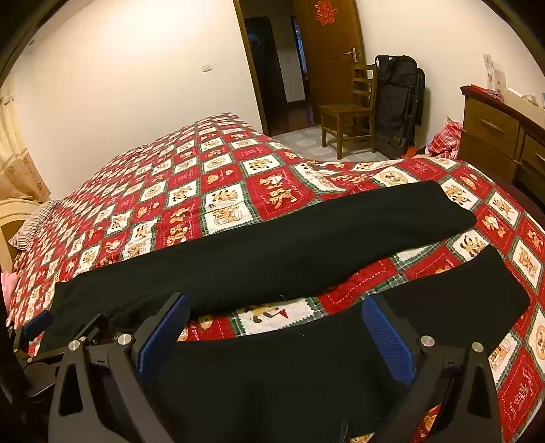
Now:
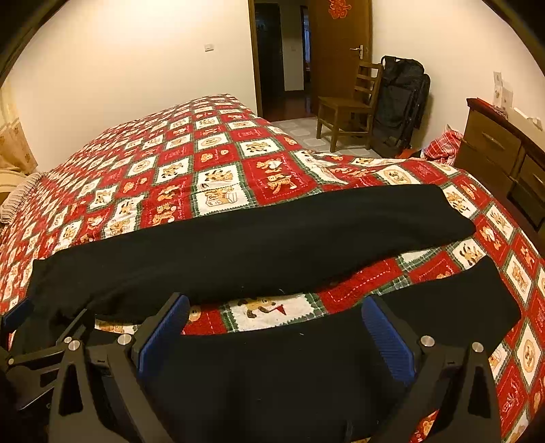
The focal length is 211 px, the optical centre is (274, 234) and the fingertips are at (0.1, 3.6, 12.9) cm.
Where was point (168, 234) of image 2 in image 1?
[180, 252]
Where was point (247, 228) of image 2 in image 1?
[251, 242]
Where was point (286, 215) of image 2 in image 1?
[288, 227]
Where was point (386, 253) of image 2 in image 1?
[383, 255]
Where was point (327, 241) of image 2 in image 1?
[324, 248]
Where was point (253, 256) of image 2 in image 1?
[257, 267]
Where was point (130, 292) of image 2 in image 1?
[146, 307]
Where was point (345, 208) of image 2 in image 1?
[341, 215]
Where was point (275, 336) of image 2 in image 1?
[278, 339]
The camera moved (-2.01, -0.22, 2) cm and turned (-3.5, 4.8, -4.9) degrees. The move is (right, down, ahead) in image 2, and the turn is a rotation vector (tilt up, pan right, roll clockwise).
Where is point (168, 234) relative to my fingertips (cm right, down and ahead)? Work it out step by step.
Same point in image 1: (180, 252)
Lens distortion: too large to triangulate
Depth ≈ 25.2 cm
Right of the camera ≈ -14.0 cm
Down from the camera ≈ -0.1 cm
Offset = (right, down, depth) − fingertips = (-14.0, -0.1, 25.2) − (0.1, 3.6, 12.9) = (-14.1, -3.7, 12.3) cm
Is that point where the fingertips would close? no
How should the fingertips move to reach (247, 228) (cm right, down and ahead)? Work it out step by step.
Same point in image 1: (251, 242)
Lens distortion: small
With the camera's turn undone = (251, 242) rotated by (3.5, -4.8, 4.9) degrees = (233, 226)
Shift in x = 233 − 247 = -14 px
Pixels from centre = 233 − 274 = -41 px
Depth = (focal length × move right − pixels from centre × move ahead) ÷ shift = (211 × (-2.01) − (-41) × 2) ÷ (-14) = (-424.11 − (-82)) ÷ (-14) = -342.11 ÷ (-14) = 24.4 cm
Right of the camera = (x − centre x) × depth ÷ focal length = (247 − 274) × 24.4 ÷ 211 = -3.1 cm
Down from the camera = (y − centre y) × depth ÷ focal length = (228 − 234) × 24.4 ÷ 211 = -0.7 cm
Offset = (right, down, depth) − fingertips = (-3.1, -0.7, 24.4) − (0.1, 3.6, 12.9) = (-3.2, -4.3, 11.5) cm
Is that point where the fingertips would close? no
